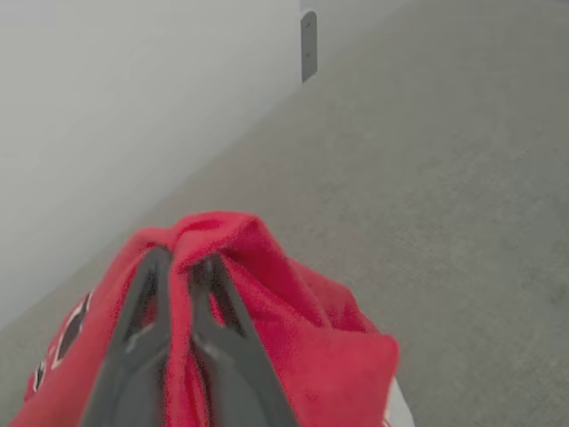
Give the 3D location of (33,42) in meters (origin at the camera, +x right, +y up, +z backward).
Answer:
(-0.211, 0.145, -0.388)

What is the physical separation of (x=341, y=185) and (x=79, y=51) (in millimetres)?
264

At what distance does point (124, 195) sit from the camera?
55.4 centimetres

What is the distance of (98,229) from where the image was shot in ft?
1.79

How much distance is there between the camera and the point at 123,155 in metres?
0.53

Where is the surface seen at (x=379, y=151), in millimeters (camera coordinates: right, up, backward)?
(82, 56, -474)

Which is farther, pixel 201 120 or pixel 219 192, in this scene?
pixel 201 120

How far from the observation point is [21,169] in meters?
0.44

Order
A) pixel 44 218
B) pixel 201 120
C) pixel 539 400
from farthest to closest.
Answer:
pixel 201 120, pixel 44 218, pixel 539 400

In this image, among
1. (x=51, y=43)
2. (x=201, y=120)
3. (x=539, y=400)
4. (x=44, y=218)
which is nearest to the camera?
(x=539, y=400)

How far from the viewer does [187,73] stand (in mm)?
540

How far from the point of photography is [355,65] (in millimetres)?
565

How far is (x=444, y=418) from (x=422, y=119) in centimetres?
27.3

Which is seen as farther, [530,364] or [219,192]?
[219,192]

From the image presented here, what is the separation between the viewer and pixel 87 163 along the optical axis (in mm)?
493

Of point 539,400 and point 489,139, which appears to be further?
point 489,139

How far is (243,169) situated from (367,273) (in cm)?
15.5

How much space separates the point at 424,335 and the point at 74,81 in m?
0.36

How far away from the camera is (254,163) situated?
47.8 cm

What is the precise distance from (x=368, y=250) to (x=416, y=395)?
10.8cm

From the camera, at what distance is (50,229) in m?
0.49

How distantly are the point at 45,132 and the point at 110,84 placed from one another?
80 millimetres

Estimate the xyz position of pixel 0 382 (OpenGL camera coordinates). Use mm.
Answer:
(-201, -122, -332)
